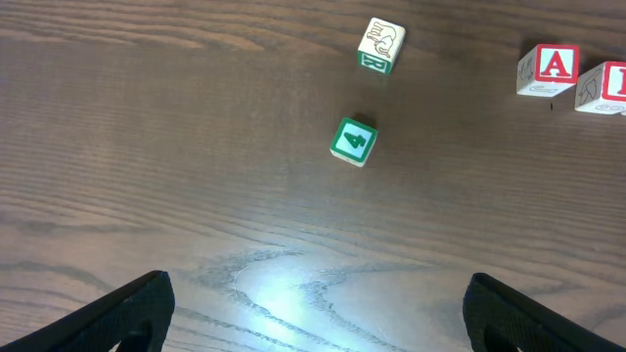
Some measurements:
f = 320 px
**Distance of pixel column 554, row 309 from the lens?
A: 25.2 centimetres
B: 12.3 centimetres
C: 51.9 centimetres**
A

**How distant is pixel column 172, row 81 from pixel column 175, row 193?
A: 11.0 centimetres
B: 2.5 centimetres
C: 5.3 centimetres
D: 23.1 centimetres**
A

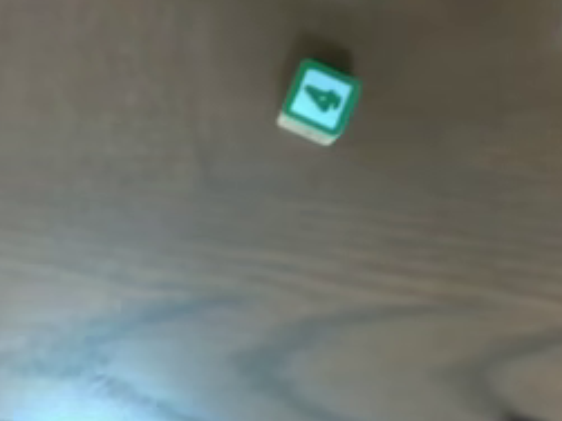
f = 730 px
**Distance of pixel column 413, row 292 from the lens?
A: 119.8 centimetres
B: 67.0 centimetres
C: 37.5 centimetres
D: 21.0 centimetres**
C

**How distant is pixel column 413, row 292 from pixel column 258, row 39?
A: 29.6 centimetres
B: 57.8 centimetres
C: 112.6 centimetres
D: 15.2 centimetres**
D

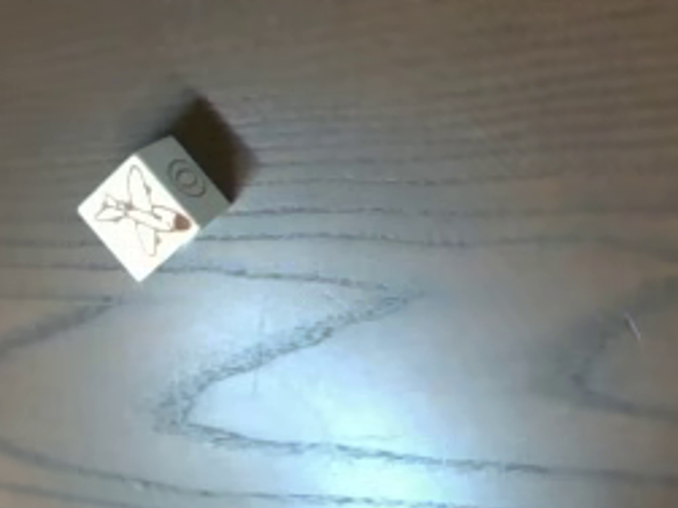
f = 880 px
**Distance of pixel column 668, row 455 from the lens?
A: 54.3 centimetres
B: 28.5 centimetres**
B

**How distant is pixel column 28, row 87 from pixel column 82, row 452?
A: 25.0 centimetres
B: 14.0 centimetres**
B

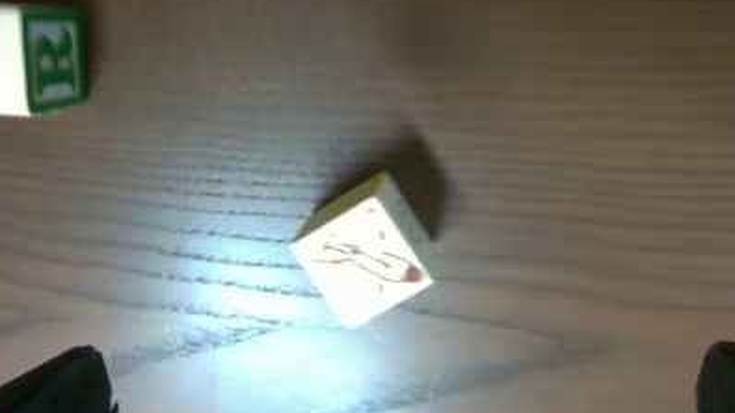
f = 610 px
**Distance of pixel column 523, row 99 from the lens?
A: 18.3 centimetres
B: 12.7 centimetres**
A

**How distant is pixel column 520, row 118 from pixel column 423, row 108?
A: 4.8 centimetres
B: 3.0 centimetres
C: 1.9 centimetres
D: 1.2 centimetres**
B

